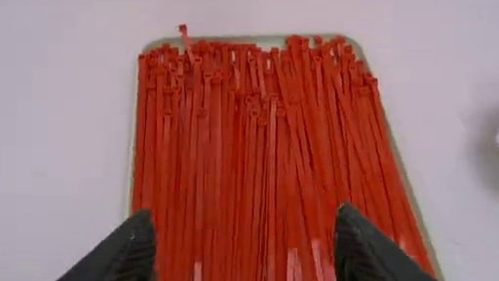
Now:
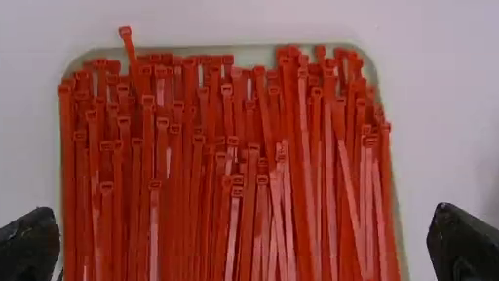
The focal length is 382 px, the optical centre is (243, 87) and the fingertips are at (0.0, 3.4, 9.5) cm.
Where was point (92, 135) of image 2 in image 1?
[159, 83]
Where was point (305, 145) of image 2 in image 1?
[312, 94]
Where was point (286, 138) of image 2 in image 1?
[297, 89]
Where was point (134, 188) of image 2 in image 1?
[187, 116]
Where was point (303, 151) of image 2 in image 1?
[311, 98]
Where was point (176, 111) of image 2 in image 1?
[217, 72]
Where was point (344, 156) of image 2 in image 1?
[343, 102]
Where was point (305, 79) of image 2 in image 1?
[308, 54]
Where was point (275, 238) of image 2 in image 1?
[293, 153]
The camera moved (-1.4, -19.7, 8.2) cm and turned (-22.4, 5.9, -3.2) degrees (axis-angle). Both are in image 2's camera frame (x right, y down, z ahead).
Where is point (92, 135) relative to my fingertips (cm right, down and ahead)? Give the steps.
Match in image 1: (159, 83)
Lens distortion: small
With the camera's turn undone = (159, 83) rotated by (22.4, -5.9, 3.2) degrees = (111, -85)
Shift in y = -85 − 135 = -220 px
Pixels from centre = -85 − 87 = -172 px
Depth = (focal length × move down − pixels from centre × move ahead) / shift = (382 × (-19.7) − (-172) × 8.2) / (-220) = (-7525.4 − (-1410.4)) / (-220) = -6115 / (-220) = 27.8 cm
Right of the camera = (x − centre x) × depth / focal length = (92 − 243) × 27.8 / 382 = -11.0 cm
Down from the camera = (y − centre y) × depth / focal length = (135 − 87) × 27.8 / 382 = 3.5 cm
Offset = (right, down, depth) − fingertips = (-11.0, 3.5, 27.8) − (0.0, 3.4, 9.5) = (-11.0, 0.1, 18.3) cm
Would the fingertips close on that exact spot? no
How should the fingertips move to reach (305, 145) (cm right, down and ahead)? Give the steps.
Match in image 1: (312, 94)
Lens distortion: small
With the camera's turn undone = (312, 94) rotated by (22.4, -5.9, 3.2) degrees = (279, -58)
Shift in y = -58 − 145 = -203 px
Pixels from centre = -58 − 87 = -145 px
Depth = (focal length × move down − pixels from centre × move ahead) / shift = (382 × (-19.7) − (-145) × 8.2) / (-203) = (-7525.4 − (-1189)) / (-203) = -6336.4 / (-203) = 31.2 cm
Right of the camera = (x − centre x) × depth / focal length = (305 − 243) × 31.2 / 382 = 5.1 cm
Down from the camera = (y − centre y) × depth / focal length = (145 − 87) × 31.2 / 382 = 4.7 cm
Offset = (right, down, depth) − fingertips = (5.1, 4.7, 31.2) − (0.0, 3.4, 9.5) = (5.1, 1.3, 21.7) cm
Would the fingertips close on that exact spot? no
